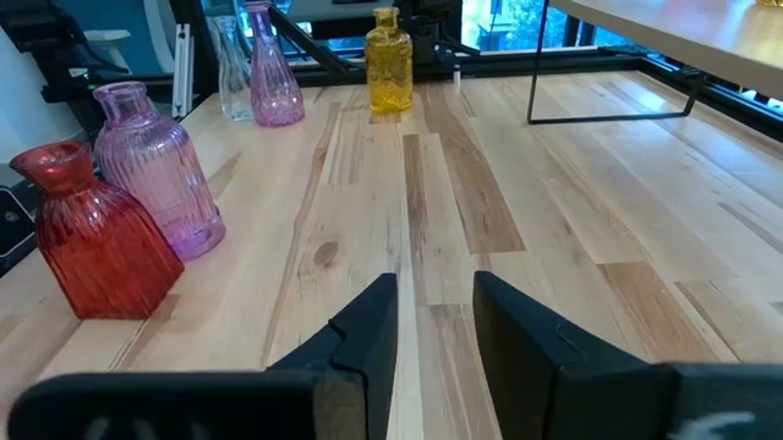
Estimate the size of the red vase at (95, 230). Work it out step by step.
True span ≈ 11.8 cm
Edges: (48, 144), (144, 317)
Apparent span = √((144 - 48)² + (317 - 144)²) = 198 px
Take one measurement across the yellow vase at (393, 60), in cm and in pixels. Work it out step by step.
True span ≈ 6.0 cm
Edges: (366, 60), (411, 60)
Apparent span = 411 - 366 = 45 px
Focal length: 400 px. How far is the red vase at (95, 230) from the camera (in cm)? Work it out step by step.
Distance = focal length × true span / apparent span = 400 × 11.8 / 198 = 23.8 cm
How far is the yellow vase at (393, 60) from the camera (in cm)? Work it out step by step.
Distance = focal length × true span / apparent span = 400 × 6.0 / 45 = 53.3 cm
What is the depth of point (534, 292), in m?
0.27
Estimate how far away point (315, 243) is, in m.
0.32
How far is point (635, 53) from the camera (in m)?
0.68
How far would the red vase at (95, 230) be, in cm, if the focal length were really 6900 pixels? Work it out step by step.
Distance = focal length × true span / apparent span = 6900 × 11.8 / 198 = 411.2 cm
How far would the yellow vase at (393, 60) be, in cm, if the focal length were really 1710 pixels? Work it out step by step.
Distance = focal length × true span / apparent span = 1710 × 6.0 / 45 = 228.0 cm
